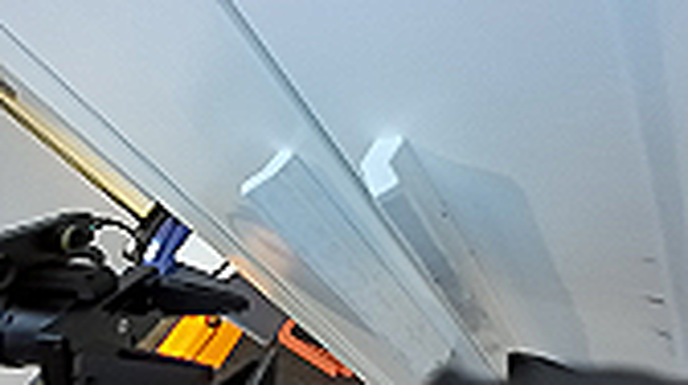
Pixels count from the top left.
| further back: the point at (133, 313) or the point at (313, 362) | the point at (313, 362) |
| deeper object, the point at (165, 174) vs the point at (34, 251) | the point at (165, 174) |
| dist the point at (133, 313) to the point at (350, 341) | 35 centimeters |
